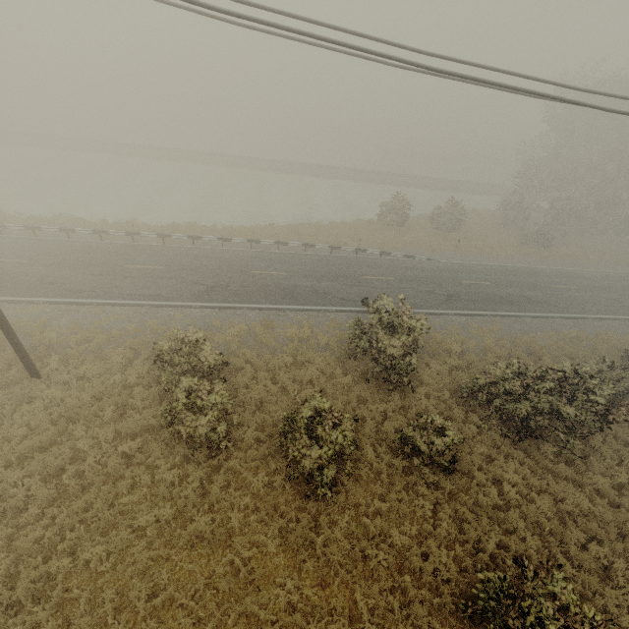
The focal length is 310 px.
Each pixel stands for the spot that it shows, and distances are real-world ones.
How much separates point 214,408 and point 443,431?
7305 mm

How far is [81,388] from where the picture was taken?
12062 mm

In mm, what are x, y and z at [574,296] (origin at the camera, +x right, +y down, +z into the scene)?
(18753, -1312, 22688)

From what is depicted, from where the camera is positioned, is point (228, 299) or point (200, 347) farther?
point (228, 299)

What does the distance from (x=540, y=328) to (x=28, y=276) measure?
2927 centimetres

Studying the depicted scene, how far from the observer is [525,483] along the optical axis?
10.7 m

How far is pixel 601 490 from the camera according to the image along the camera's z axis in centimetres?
1095

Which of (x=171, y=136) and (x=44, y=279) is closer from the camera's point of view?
(x=44, y=279)

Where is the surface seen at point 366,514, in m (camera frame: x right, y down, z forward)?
(1.57, 6.10, 9.59)

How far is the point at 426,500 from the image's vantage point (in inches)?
378

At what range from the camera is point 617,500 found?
422 inches

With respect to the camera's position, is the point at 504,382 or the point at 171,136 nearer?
the point at 504,382

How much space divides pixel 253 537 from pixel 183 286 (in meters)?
13.3

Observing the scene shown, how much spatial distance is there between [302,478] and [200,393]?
431 centimetres

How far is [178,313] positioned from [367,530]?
1276 cm

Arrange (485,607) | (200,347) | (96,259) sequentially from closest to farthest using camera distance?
(485,607) < (200,347) < (96,259)

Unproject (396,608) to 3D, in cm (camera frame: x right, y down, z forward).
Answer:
(200, 716, 765)

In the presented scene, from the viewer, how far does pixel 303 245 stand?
76.1ft

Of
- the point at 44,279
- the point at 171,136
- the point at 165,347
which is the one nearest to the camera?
the point at 165,347

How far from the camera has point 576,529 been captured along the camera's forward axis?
970 cm
